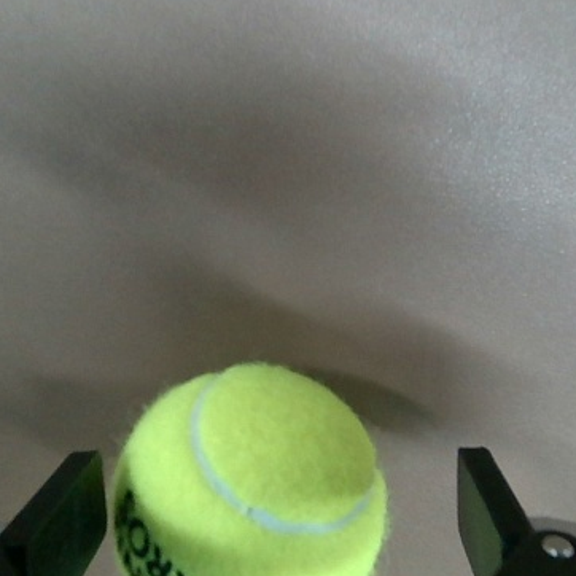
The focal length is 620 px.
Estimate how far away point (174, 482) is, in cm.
12.1
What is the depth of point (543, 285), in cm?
16.4
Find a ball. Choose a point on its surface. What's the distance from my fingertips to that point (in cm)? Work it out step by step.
Where the fingertips would meet: pixel (281, 467), depth ≈ 16.4 cm
Ball: pixel (249, 482), depth ≈ 12.0 cm
Ahead = object depth - fingertip depth = 12.0 - 16.4 = -4.4 cm
Right of the fingertips ≈ -0.3 cm
Down from the fingertips ≈ -1.3 cm
Straight-line distance = √(ahead² + right² + down²) = √((-4.4)² + (-0.3)² + (-1.3)²) = 4.6 cm
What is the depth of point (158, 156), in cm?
16.4
